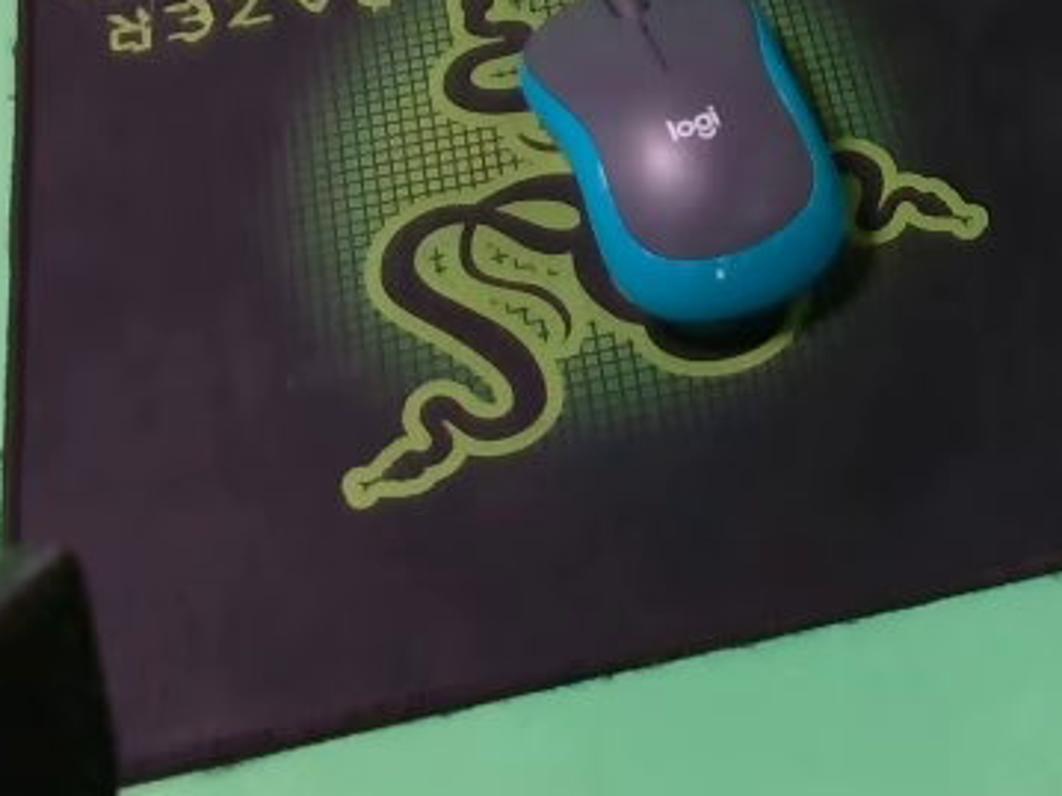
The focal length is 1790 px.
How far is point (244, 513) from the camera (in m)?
0.37
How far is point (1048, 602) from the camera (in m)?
0.35
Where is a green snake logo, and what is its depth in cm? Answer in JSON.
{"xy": [486, 267], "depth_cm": 39.2}
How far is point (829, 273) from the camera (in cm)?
38.6
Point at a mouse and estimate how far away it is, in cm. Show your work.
Location: (664, 90)
Opposite edges: (583, 198), (802, 94)
Span in pixels = √((802 − 583)² + (198 − 94)²) = 242 px
Actual span ≈ 5.1 cm
Distance from the camera = focal length × actual span ÷ span in pixels = 1790 × 5.1 ÷ 242 = 37.7 cm
